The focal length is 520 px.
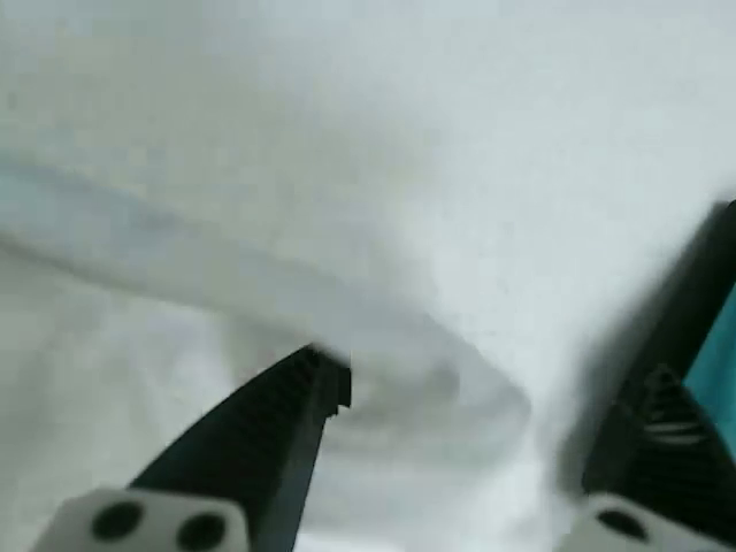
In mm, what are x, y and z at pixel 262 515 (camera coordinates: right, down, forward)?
(-18, 36, 79)

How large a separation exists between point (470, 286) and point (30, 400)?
6.39 inches

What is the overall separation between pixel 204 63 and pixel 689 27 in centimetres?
18.9

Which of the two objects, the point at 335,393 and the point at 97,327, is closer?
the point at 335,393

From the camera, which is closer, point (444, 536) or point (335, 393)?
point (335, 393)

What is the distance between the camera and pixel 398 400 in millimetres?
198

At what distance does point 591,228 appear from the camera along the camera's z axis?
0.677ft

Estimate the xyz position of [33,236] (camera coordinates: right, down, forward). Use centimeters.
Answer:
(-11.8, -1.4, 17.7)

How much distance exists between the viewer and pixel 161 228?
183mm

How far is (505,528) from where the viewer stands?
20.7 centimetres

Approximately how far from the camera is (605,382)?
0.210 metres

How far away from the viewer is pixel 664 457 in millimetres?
90

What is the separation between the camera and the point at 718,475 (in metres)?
0.085

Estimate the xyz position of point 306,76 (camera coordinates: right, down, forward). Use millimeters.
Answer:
(-27, -72, 187)

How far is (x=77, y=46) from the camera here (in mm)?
176

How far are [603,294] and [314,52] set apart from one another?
0.145m

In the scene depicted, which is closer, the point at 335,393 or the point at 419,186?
the point at 335,393

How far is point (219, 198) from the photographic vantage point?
0.185 metres

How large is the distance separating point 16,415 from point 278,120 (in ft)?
0.452

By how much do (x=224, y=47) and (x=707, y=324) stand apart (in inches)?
8.02

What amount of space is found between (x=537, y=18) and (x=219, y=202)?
0.139m
